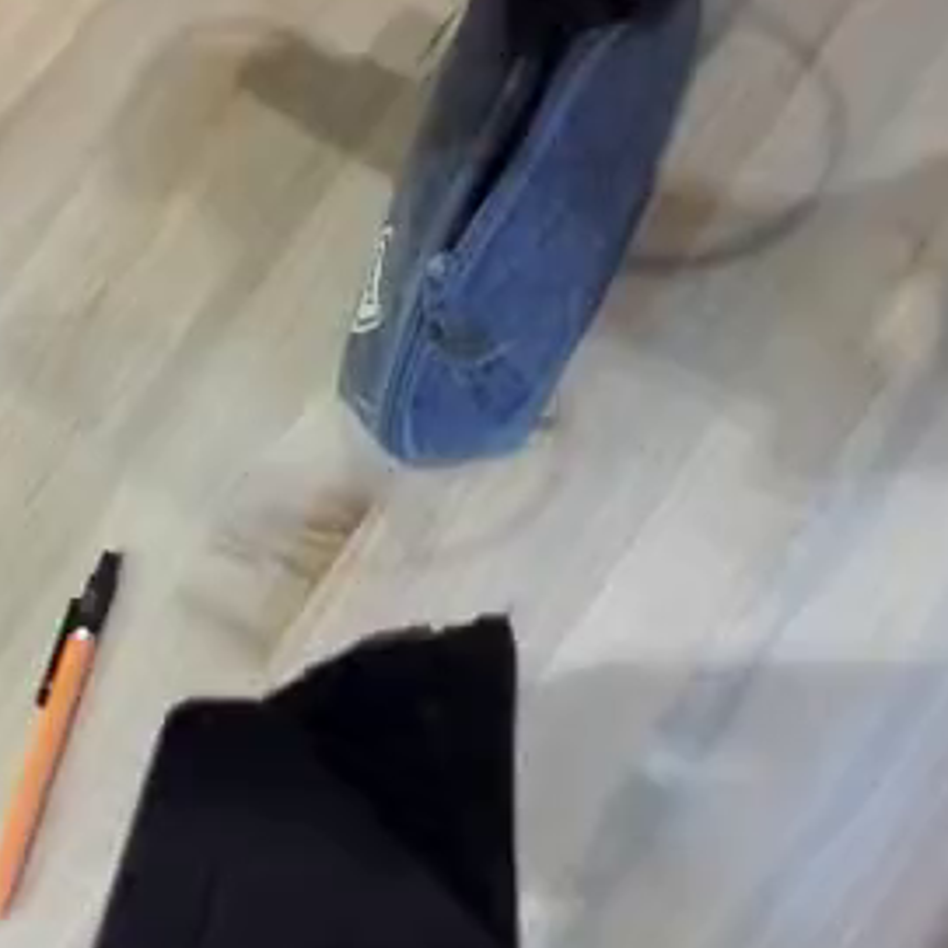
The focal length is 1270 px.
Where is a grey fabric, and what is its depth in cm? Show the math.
Position in the image: (522, 187)
Edge pixels: (420, 462), (581, 37)
Size in the image = sqrt((581 - 420)^2 + (462 - 37)^2) = 454 px
Actual size: about 15.1 cm
Distance = focal length * actual size / size in the image = 1270 * 15.1 / 454 = 42.2 cm
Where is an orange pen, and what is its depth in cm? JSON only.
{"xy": [89, 610], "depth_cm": 49.0}
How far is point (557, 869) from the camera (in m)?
0.460
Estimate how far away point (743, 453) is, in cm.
47.5
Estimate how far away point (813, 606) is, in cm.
46.3
